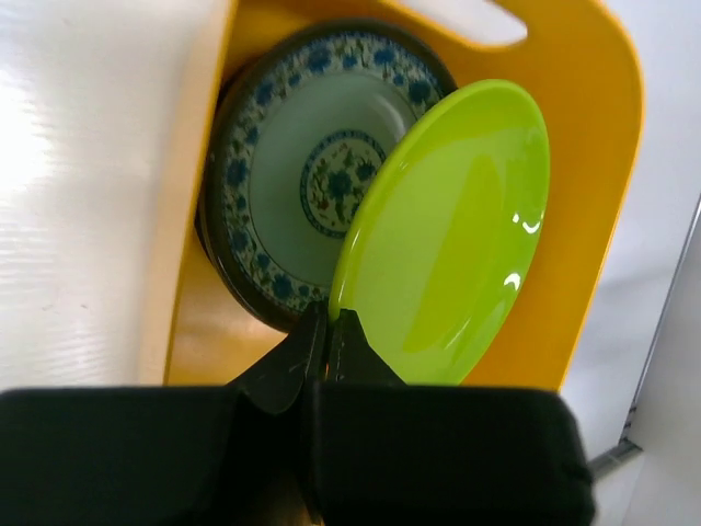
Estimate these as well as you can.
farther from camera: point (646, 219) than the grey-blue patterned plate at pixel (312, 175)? yes
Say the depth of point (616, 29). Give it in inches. 7.0 in
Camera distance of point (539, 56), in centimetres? 20.9 cm
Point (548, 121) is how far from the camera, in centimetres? 23.6 cm
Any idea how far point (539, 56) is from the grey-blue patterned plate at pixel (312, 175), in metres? 0.126 m
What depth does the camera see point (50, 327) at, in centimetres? 20.1 cm
